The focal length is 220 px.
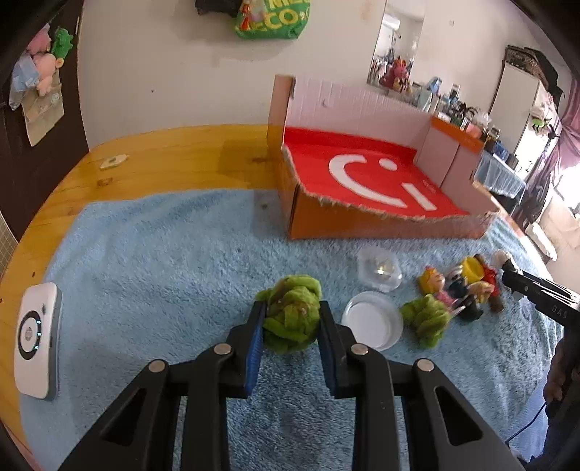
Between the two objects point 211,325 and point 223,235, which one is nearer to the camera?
point 211,325

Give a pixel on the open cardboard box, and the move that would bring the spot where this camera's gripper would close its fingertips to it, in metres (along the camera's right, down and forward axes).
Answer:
(362, 221), offset (0.062, -0.056, 0.047)

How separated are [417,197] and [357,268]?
0.639ft

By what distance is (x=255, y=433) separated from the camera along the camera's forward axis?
0.291 ft

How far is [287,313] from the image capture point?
104mm

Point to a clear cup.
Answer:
(381, 270)

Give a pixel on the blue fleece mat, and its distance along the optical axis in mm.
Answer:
(163,253), 166 mm

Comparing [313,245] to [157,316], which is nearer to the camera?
[157,316]

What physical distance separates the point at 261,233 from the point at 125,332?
135mm

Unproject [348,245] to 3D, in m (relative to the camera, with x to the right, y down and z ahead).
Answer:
(0.052, -0.002, 0.189)

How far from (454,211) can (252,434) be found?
14.37 inches

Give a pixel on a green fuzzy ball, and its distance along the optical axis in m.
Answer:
[291, 319], 0.103 m

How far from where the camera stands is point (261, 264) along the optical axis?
16.6cm

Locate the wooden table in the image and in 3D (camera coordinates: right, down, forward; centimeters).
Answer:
(181, 155), at (-16.6, -14.2, 29.7)

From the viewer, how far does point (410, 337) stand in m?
0.134

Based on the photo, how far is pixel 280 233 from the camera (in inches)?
7.49

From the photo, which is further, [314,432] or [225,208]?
[225,208]

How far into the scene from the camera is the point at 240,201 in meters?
0.217

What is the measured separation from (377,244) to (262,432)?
176 mm

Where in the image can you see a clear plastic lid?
(373,324)

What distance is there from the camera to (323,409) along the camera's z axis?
0.100 m

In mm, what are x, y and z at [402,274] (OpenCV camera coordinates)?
(97, 24, 173)

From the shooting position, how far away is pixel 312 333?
10.4 centimetres
